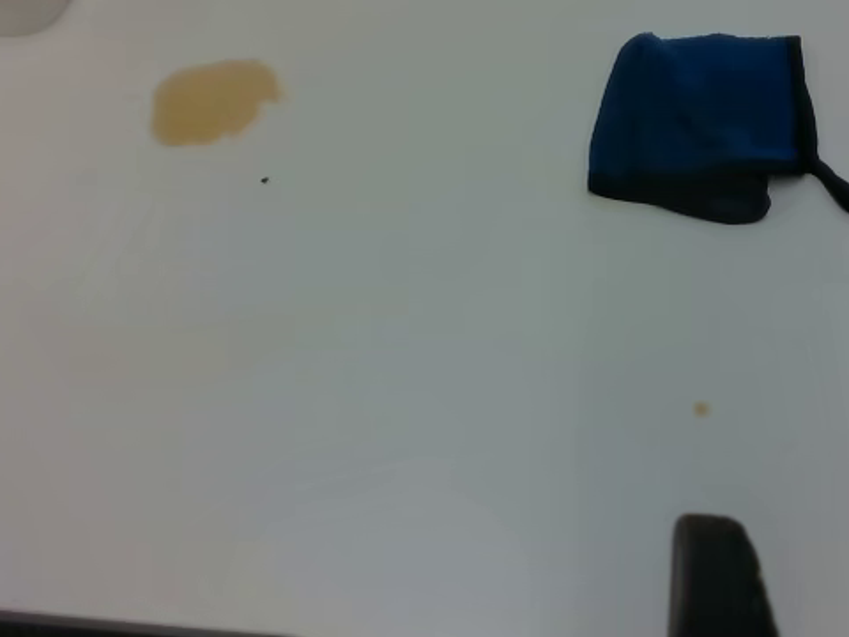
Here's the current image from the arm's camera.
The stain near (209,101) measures 7.1 cm across.
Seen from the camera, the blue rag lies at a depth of 60.3 cm.
